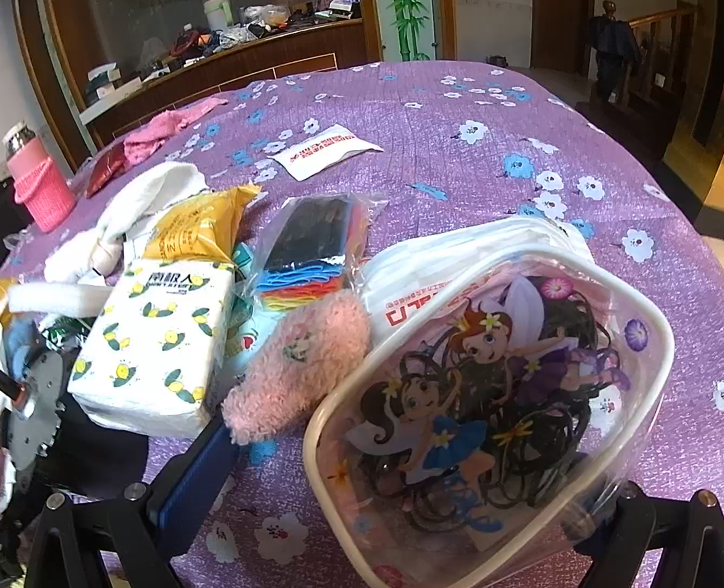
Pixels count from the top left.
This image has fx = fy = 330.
From this vantage point, how far off is the spot at (x=198, y=180), in millimeters? around 195 mm
From the camera, how far is the spot at (x=205, y=570), in millimeters? around 81 mm
Please report the distance between the lens and the spot at (x=345, y=482). [millimeters] around 82 mm
Which is the more distant of the spot at (x=443, y=63) and the spot at (x=623, y=114)? the spot at (x=623, y=114)
What's nearer the camera in this picture, the spot at (x=521, y=415) or the spot at (x=188, y=260)? the spot at (x=521, y=415)
Any idea how far the spot at (x=345, y=482) is from the spot at (x=205, y=570), in millimeters? around 72 mm
